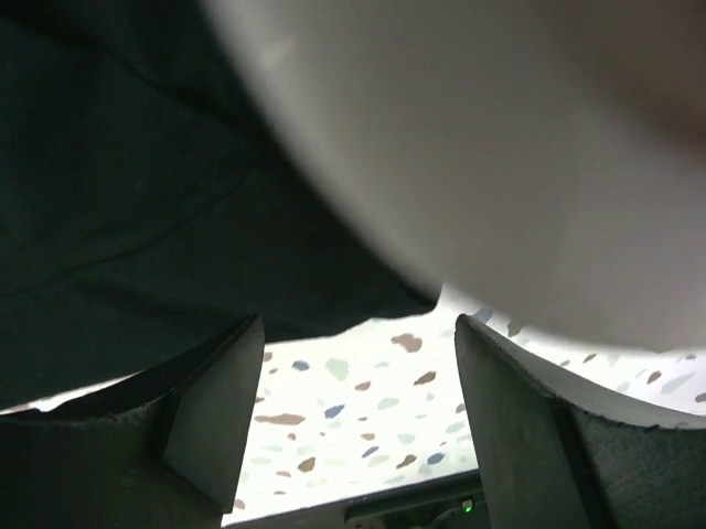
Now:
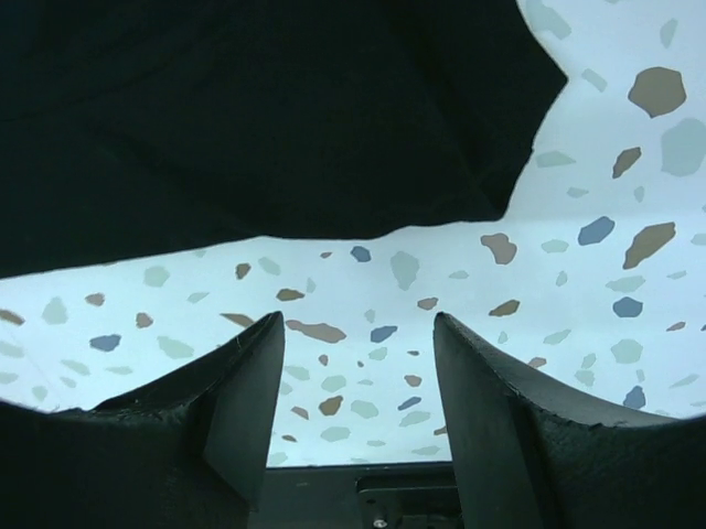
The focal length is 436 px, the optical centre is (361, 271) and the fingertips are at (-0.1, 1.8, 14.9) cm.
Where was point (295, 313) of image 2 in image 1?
[260, 411]
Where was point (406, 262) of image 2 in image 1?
[338, 364]
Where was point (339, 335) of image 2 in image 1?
[299, 419]
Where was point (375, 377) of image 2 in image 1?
[336, 440]
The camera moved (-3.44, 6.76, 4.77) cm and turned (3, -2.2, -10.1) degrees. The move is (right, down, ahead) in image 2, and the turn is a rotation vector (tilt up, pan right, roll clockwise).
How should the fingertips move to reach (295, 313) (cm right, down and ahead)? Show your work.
Same point in image 1: (260, 411)
Lens distortion: small
Corrected for the turn = (260, 411) rotated by (-3, 2.2, 10.1) degrees = (251, 416)
Disparity in y = 416 - 313 = 103 px
Pixels from centre = 416 - 271 = 145 px
Depth = (focal length * move down - pixels from centre * move ahead) / disparity = (436 * 6.76 - 145 * 4.77) / 103 = (2947.36 - 691.65) / 103 = 2255.71 / 103 = 21.9 cm
Right of the camera = (x - centre x) * depth / focal length = (295 - 361) * 21.9 / 436 = -3.3 cm
Down from the camera = (y - centre y) * depth / focal length = (313 - 271) * 21.9 / 436 = 2.1 cm
Offset = (right, down, depth) - fingertips = (-3.3, 2.1, 21.9) - (-0.1, 1.8, 14.9) = (-3.2, 0.3, 7.0) cm
Between the fingers? no
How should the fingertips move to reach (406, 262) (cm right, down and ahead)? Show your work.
Same point in image 1: (338, 364)
Lens distortion: small
Corrected for the turn = (338, 364) rotated by (-3, 2.2, 10.1) degrees = (336, 384)
Disparity in y = 384 - 262 = 122 px
Pixels from centre = 384 - 271 = 113 px
Depth = (focal length * move down - pixels from centre * move ahead) / disparity = (436 * 6.76 - 113 * 4.77) / 122 = (2947.36 - 539.01) / 122 = 2408.35 / 122 = 19.7 cm
Right of the camera = (x - centre x) * depth / focal length = (406 - 361) * 19.7 / 436 = 2.0 cm
Down from the camera = (y - centre y) * depth / focal length = (262 - 271) * 19.7 / 436 = -0.4 cm
Offset = (right, down, depth) - fingertips = (2.0, -0.4, 19.7) - (-0.1, 1.8, 14.9) = (2.1, -2.2, 4.8) cm
Between the fingers? no
